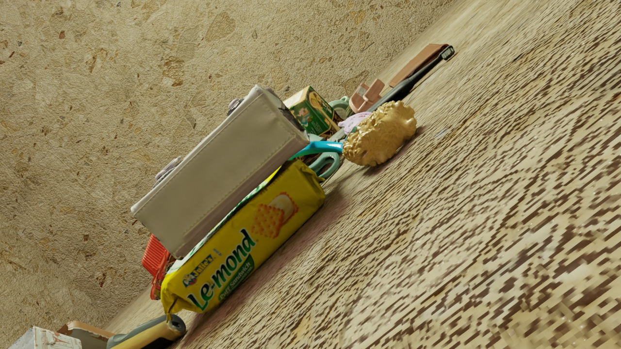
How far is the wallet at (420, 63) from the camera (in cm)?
85.4
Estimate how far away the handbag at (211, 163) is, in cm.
53.3
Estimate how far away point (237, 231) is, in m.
0.533
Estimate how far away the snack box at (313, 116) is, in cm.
83.2
